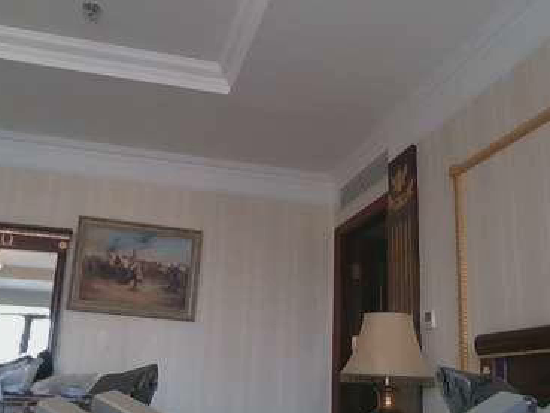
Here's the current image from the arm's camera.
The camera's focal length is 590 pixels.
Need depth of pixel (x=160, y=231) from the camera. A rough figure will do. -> 3.9 m.
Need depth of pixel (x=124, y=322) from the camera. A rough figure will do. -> 3.7 m.
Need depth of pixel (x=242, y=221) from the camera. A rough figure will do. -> 4.1 m.
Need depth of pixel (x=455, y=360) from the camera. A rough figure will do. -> 2.6 m.
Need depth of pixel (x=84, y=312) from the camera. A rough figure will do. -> 3.6 m.
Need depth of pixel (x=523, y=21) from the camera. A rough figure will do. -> 2.4 m.
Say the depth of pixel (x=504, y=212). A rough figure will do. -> 2.4 m.
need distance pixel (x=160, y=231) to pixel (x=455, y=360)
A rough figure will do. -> 2.1 m.
